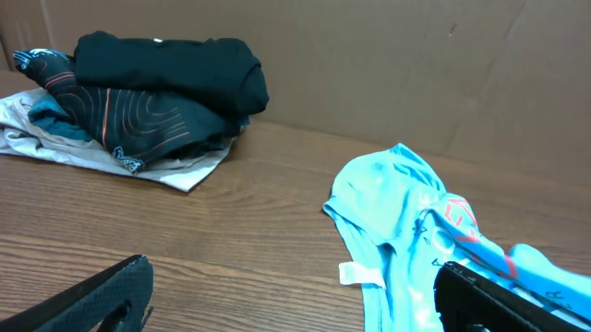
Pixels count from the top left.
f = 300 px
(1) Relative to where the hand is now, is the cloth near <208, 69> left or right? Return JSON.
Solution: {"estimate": "left"}
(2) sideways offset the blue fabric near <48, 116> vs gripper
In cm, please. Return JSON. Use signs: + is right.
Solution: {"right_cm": -29.0}
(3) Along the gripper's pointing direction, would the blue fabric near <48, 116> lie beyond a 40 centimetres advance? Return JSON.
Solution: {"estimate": false}
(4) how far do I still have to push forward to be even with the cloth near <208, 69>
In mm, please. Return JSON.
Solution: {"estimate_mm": 330}
